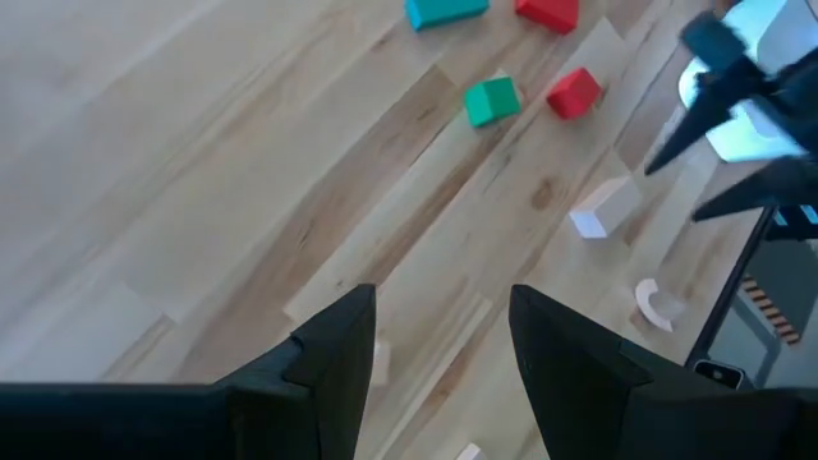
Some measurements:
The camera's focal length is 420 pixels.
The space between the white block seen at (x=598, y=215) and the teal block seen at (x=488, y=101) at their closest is 11 centimetres.
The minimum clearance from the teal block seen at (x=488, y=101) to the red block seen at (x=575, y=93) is 6 centimetres.
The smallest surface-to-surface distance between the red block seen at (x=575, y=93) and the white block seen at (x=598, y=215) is 7 centimetres.
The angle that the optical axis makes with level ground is 69°.
